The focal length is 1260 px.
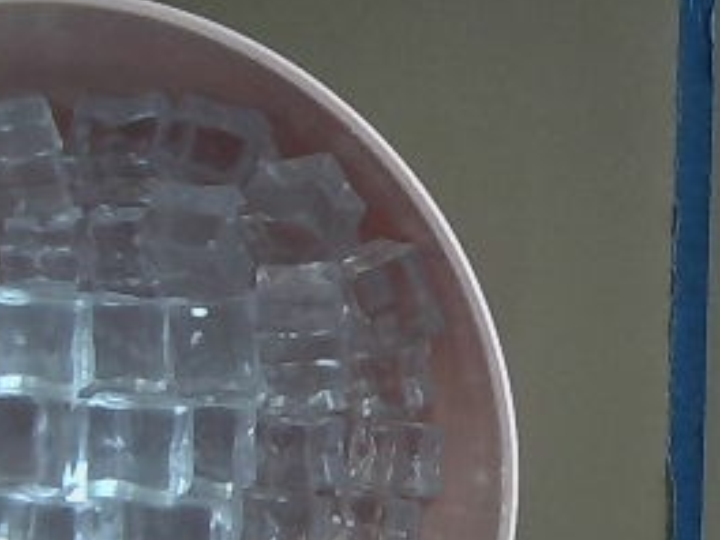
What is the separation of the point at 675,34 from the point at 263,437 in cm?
15.6

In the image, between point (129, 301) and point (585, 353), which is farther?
point (585, 353)

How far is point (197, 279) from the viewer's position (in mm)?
318

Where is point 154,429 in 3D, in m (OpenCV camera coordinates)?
(-0.049, 0.039, 0.316)

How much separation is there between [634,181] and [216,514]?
0.14 meters

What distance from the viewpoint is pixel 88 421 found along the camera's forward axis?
31.9cm

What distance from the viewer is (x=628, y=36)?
1.132 feet

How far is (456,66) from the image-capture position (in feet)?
1.16

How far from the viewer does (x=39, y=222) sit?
32.5 cm

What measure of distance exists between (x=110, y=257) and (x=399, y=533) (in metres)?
0.10

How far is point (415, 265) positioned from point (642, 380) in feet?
0.28

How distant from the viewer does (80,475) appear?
0.32 m

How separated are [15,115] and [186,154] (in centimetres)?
4.3

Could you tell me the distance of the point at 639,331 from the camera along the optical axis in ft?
1.14

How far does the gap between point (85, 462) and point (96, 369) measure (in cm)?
2.3

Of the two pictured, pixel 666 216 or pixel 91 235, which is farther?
pixel 666 216

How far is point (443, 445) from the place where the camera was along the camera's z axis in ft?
1.05

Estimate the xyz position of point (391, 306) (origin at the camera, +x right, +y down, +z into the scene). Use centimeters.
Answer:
(0.8, 0.9, 30.9)

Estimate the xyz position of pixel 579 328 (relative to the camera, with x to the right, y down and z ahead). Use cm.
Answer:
(6.2, 1.7, 35.1)

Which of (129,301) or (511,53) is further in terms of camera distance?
(511,53)

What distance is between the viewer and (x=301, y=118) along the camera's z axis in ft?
0.97
